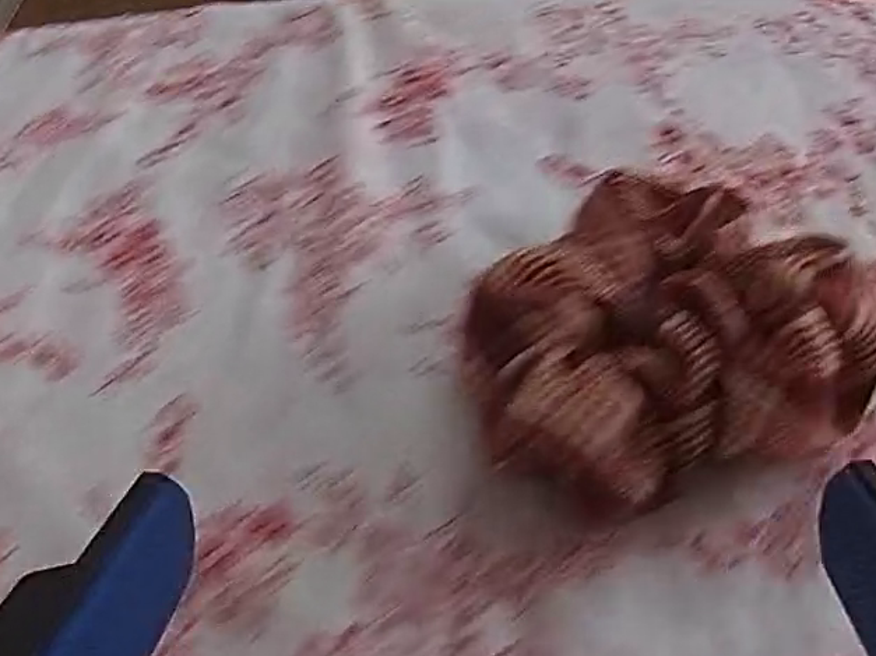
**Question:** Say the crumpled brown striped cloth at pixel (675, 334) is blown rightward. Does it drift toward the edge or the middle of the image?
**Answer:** the edge

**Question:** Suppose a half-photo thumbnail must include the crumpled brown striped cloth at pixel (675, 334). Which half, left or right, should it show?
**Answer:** right

